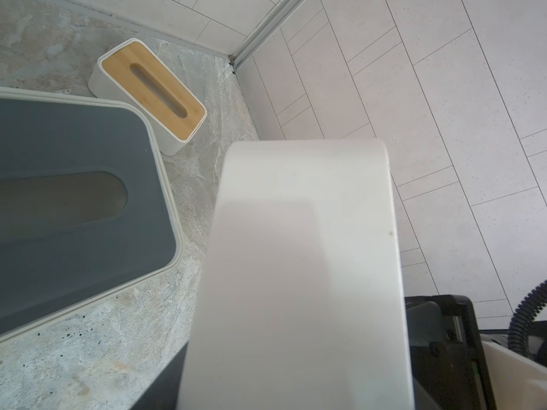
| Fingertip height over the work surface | 37 cm |
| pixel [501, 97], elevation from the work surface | 55 cm |
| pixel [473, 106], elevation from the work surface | 50 cm |
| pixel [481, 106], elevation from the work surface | 51 cm |
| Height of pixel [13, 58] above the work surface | 0 cm |
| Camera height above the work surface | 44 cm |
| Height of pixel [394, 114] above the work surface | 36 cm |
